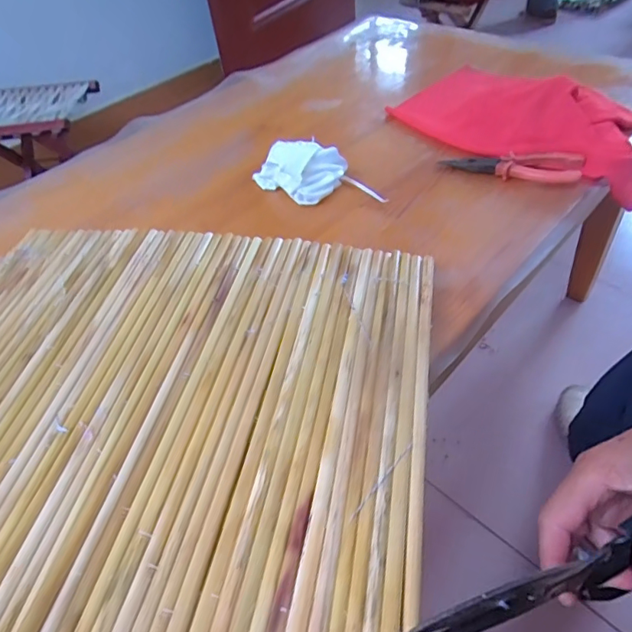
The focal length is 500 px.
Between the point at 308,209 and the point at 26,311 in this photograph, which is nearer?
the point at 26,311

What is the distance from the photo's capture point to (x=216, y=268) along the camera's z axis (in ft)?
1.586

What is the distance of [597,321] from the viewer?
3.188 feet

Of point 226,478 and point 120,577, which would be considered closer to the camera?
point 120,577

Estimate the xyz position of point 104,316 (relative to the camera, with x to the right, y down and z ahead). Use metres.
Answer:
(-0.190, 0.000, 0.452)

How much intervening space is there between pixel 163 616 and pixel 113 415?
14.8 cm

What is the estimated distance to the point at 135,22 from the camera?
1737 millimetres

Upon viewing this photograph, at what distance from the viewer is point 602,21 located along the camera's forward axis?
5.445ft

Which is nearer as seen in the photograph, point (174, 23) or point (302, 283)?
point (302, 283)

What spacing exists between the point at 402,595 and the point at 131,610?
15.4 cm

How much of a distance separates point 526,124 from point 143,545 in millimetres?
571

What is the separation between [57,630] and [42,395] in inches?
6.88

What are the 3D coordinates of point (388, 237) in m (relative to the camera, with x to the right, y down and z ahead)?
(0.077, -0.084, 0.535)

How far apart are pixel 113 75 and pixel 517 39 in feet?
4.919

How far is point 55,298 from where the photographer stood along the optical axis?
46.9cm

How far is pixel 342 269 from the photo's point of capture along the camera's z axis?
470 mm

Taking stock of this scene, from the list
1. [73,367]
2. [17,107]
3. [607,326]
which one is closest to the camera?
[73,367]

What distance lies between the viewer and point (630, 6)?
5.348 feet

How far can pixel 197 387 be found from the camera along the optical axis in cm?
39.0

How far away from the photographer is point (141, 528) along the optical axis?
1.039ft

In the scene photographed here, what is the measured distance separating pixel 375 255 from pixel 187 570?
306 millimetres

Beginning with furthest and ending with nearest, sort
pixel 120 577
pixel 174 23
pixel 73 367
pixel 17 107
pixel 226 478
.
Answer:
pixel 174 23
pixel 17 107
pixel 73 367
pixel 226 478
pixel 120 577

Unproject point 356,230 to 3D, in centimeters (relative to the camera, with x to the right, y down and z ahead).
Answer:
(4.4, -9.2, 54.4)
